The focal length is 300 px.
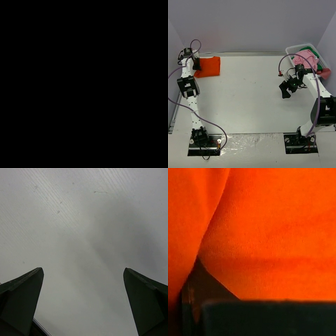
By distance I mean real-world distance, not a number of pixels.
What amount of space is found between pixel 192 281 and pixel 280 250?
0.057 meters

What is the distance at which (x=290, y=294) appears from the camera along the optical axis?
0.506ft

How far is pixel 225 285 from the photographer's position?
14.4 centimetres

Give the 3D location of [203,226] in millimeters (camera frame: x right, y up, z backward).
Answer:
(-18, 10, -113)

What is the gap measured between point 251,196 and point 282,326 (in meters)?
0.098

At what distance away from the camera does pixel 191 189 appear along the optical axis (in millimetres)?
104

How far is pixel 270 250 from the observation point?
0.464 ft

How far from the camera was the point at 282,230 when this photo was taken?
13.9 cm

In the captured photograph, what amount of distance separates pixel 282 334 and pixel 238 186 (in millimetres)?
98

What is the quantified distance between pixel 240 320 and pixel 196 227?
0.075 meters

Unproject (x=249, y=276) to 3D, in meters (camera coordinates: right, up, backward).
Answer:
(-0.002, -0.011, -0.144)

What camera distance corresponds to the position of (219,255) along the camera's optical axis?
0.446 feet

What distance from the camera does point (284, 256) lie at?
5.71 inches

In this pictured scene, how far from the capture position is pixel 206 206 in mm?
113

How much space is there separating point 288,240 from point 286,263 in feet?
0.038

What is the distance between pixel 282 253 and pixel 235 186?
1.54 inches

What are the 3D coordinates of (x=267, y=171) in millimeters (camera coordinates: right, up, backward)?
(7, 34, -127)

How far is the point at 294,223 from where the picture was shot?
14.0 centimetres
